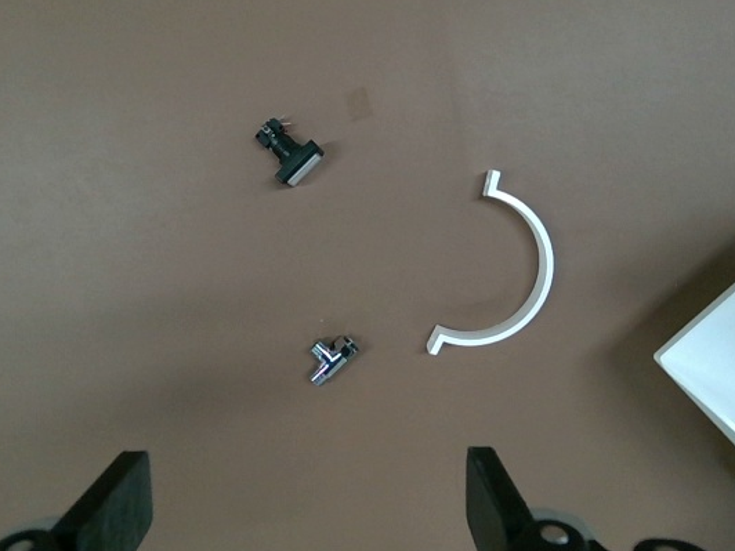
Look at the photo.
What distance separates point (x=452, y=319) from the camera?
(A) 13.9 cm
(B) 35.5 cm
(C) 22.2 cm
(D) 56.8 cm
D
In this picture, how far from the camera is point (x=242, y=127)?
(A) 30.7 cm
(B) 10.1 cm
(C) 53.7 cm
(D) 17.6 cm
C
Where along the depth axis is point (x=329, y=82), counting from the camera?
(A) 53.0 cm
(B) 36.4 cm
A
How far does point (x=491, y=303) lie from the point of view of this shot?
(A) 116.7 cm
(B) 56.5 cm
B
